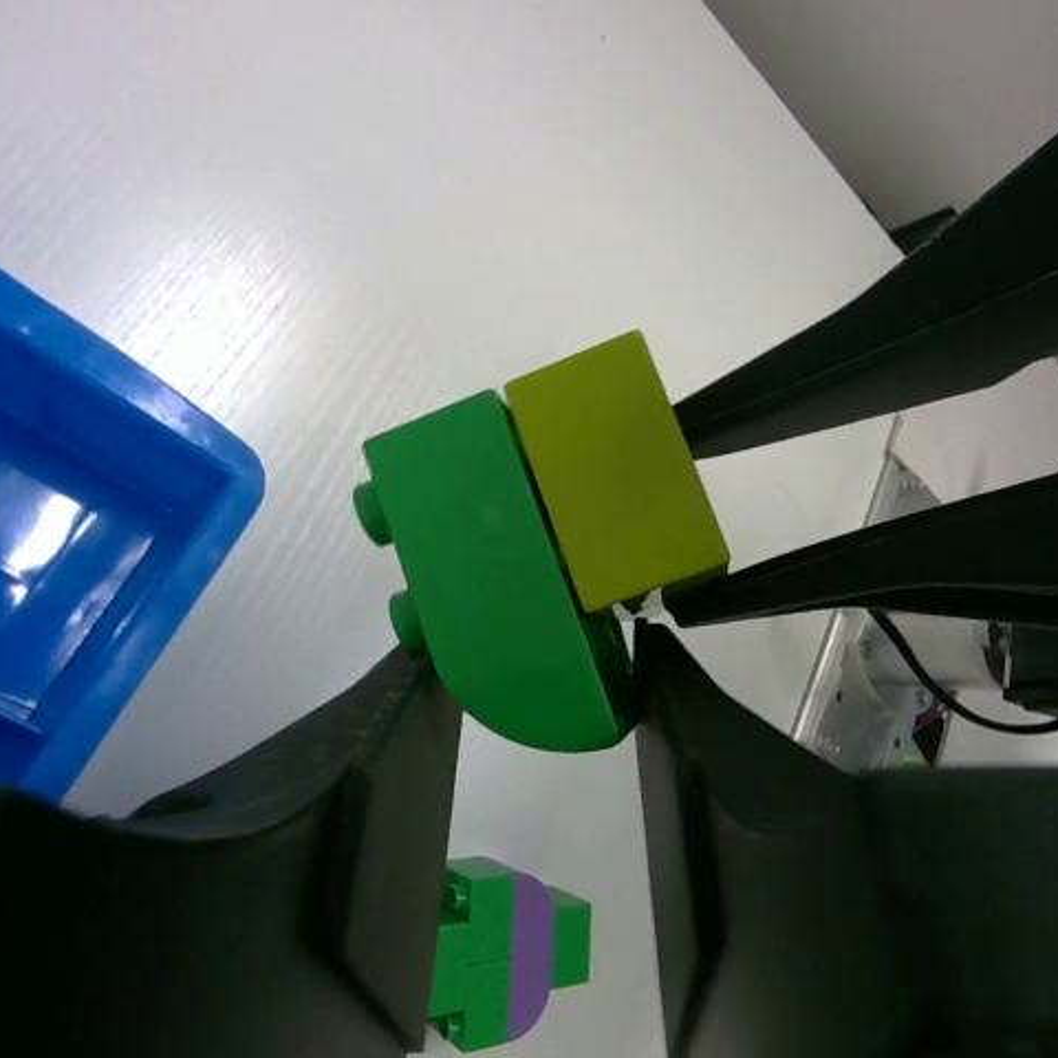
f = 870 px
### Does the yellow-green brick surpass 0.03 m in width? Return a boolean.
false

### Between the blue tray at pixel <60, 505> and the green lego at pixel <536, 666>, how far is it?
approx 0.246 m

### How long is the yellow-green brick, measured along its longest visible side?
Roughly 0.031 m at its longest.

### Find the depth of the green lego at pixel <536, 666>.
Roughly 0.106 m from the viewpoint.

